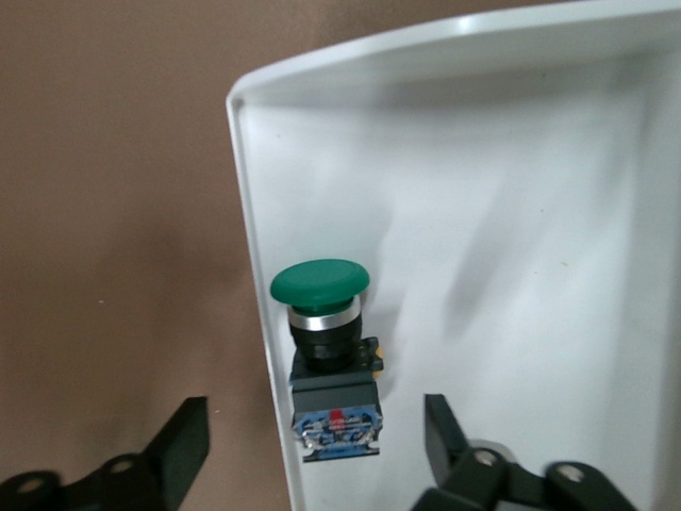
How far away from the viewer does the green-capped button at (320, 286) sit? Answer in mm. Looks like 165 millimeters.
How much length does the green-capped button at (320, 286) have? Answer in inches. Maybe 1.6 inches.
